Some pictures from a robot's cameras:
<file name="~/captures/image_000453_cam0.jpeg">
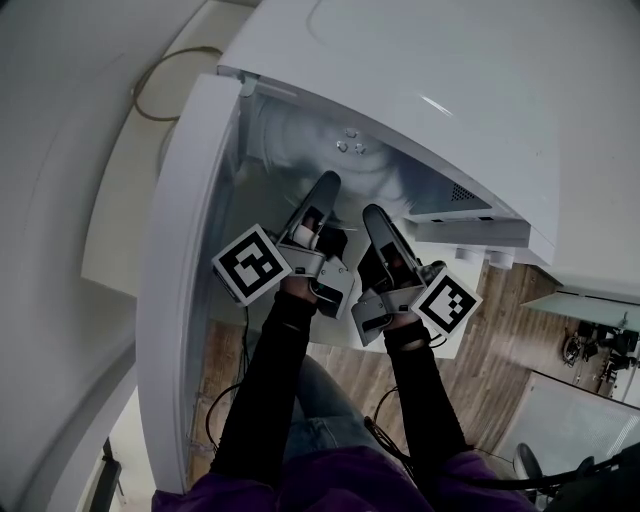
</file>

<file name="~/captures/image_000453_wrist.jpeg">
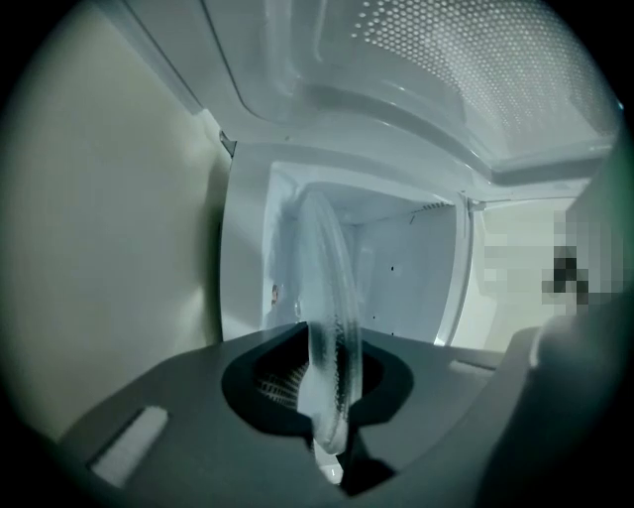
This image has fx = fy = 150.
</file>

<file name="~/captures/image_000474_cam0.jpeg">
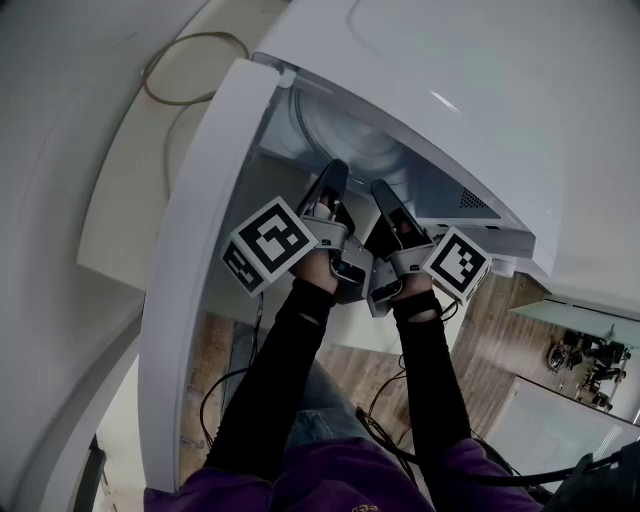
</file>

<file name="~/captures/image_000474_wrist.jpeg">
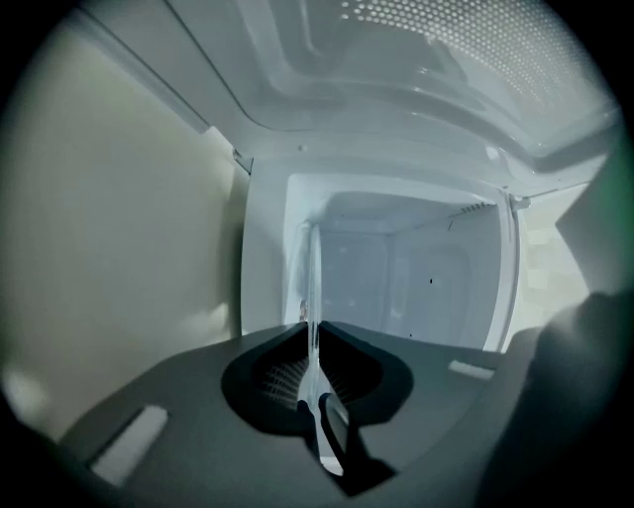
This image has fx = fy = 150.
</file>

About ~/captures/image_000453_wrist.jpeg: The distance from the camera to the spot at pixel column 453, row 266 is 137 mm.
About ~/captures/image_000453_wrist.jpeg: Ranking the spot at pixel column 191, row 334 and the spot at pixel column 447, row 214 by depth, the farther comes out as the spot at pixel column 447, row 214.
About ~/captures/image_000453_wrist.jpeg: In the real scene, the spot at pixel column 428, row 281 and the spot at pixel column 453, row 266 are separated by 36 mm, point to point.
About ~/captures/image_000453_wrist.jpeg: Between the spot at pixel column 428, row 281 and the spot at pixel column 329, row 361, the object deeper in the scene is the spot at pixel column 428, row 281.
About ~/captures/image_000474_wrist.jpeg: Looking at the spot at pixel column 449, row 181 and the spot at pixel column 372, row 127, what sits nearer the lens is the spot at pixel column 372, row 127.
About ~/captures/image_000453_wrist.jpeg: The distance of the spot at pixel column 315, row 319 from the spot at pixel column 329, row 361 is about 30 mm.
